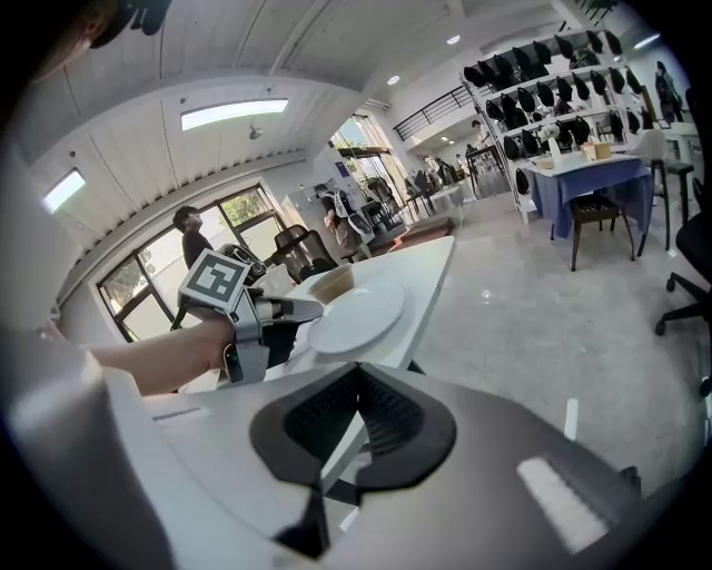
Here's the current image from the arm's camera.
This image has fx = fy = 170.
Depth to point (398, 307), please. I need it in millimetres. -> 206
Point to the large plate, then give the depth in millimetres. It may not be in the frame, in which case answer 'n/a'. -> (358, 315), 249mm
